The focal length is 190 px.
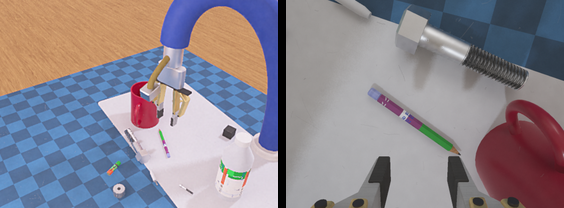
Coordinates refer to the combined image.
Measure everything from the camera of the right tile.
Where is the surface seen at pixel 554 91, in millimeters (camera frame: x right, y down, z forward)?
(128, -13, 189)

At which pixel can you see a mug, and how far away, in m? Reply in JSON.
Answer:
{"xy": [530, 163], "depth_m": 0.129}

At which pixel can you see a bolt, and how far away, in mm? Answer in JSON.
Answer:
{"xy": [454, 48], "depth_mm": 154}

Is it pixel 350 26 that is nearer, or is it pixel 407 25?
pixel 407 25

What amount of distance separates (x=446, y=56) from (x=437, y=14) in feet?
0.14

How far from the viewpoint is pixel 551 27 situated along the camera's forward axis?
17.7cm

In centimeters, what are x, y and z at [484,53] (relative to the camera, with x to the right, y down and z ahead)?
(4.9, -4.2, 16.0)

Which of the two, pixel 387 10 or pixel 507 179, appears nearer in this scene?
pixel 507 179

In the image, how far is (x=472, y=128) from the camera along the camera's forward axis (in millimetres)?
196

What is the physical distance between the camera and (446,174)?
206mm

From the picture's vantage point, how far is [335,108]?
0.616 ft

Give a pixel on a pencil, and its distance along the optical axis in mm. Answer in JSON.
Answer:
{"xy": [412, 120], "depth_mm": 184}

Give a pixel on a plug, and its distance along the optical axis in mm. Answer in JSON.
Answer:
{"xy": [352, 5], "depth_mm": 161}

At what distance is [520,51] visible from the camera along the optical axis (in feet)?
0.59

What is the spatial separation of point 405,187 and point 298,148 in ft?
0.38

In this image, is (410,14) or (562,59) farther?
(562,59)

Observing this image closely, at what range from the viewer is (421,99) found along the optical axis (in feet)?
0.62

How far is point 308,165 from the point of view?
0.20 m

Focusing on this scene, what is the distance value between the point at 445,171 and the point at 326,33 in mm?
176

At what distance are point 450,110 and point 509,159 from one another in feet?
0.23

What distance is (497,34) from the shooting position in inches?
6.98
